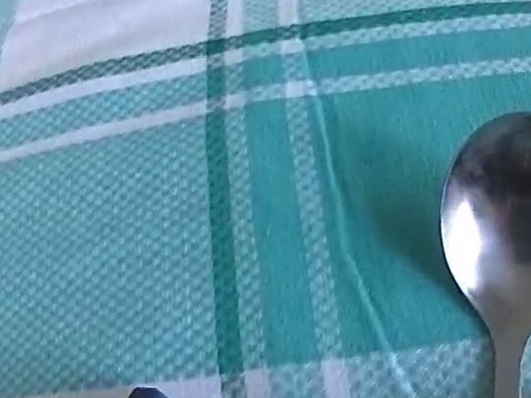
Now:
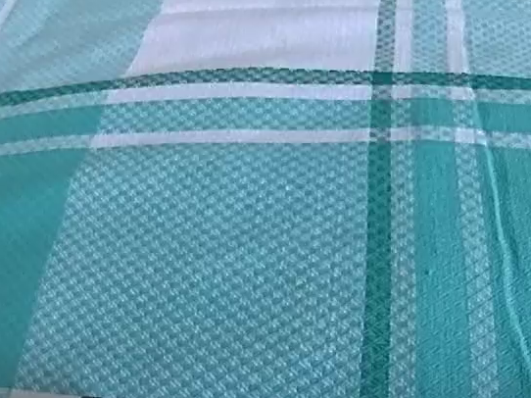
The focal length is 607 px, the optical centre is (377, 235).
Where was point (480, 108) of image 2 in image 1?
[309, 57]
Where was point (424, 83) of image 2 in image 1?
[255, 43]
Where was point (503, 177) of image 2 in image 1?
[333, 124]
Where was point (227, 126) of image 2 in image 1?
[81, 125]
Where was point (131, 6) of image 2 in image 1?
out of view
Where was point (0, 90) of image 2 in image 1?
out of view
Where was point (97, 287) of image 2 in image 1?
out of view
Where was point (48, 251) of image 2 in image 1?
out of view
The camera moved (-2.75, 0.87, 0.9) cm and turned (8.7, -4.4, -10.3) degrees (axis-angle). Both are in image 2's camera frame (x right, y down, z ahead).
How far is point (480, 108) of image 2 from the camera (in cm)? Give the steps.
Same point in image 1: (309, 57)
Lens distortion: too large to triangulate
Depth ≈ 16.2 cm
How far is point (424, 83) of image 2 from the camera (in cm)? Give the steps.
Same point in image 1: (255, 43)
Lens distortion: too large to triangulate
Depth ≈ 16.8 cm
